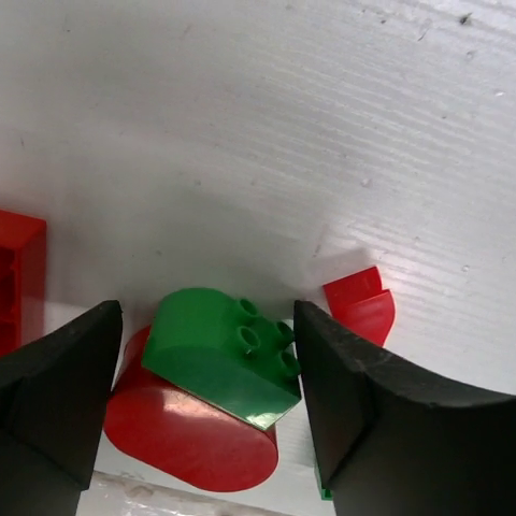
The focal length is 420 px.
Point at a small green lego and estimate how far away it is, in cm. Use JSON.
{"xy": [212, 344], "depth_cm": 11.9}
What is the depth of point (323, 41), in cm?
10.9
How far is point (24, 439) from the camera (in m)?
0.079
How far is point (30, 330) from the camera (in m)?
0.142
